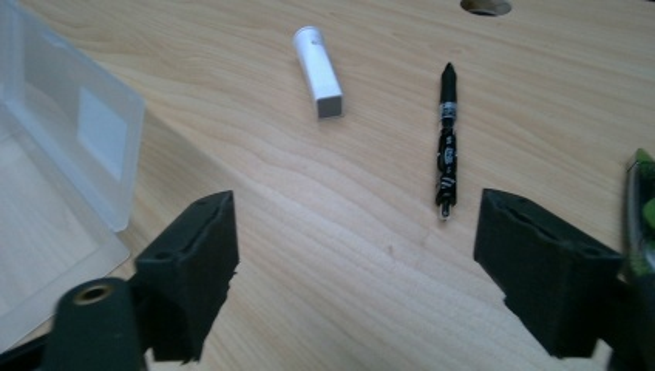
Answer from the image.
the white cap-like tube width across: 19 mm.
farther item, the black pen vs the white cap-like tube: The white cap-like tube.
